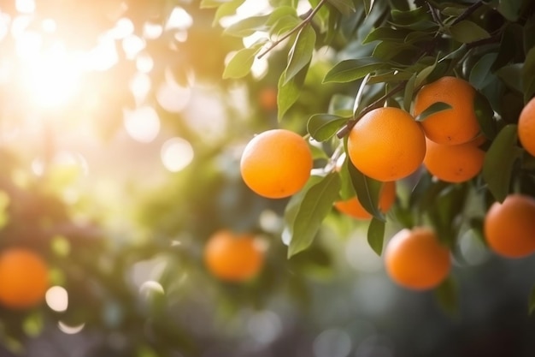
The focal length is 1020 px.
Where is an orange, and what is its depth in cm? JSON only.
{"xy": [386, 144], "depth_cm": 86.9}
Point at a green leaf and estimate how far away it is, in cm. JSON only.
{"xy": [313, 212], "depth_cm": 96.6}
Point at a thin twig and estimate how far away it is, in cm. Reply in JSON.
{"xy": [369, 109], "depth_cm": 91.5}
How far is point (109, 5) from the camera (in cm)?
129.9
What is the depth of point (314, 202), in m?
0.967
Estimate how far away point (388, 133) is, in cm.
87.2
